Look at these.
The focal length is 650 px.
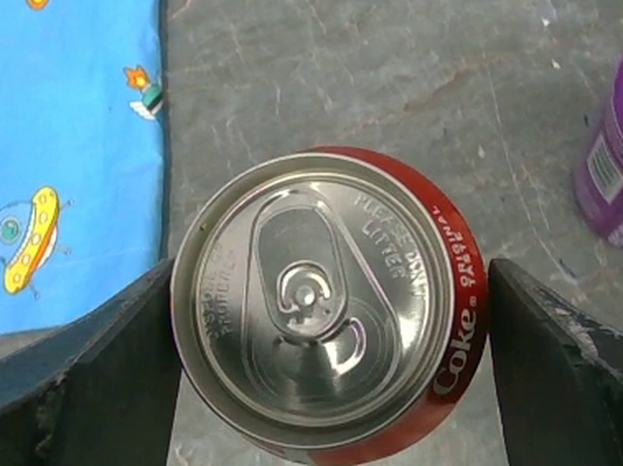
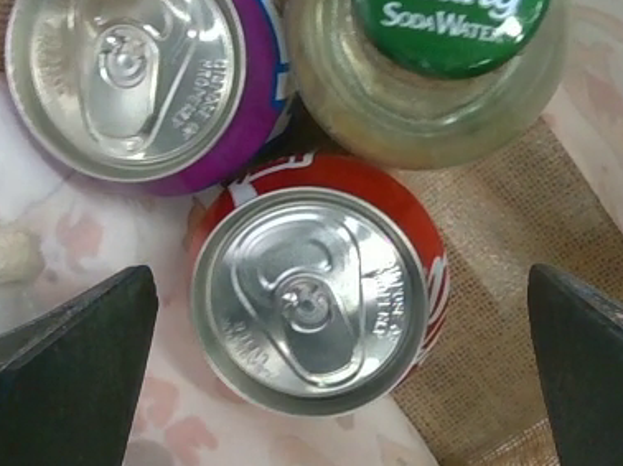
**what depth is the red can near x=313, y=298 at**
14.6 centimetres

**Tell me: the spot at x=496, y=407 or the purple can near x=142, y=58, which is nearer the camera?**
the purple can near x=142, y=58

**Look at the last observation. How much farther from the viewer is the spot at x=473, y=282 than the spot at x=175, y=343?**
8.3 centimetres

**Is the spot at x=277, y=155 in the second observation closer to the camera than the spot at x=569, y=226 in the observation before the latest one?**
yes

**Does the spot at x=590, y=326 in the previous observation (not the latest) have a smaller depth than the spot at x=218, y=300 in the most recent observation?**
yes

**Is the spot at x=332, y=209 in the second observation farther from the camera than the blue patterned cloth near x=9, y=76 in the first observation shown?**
no

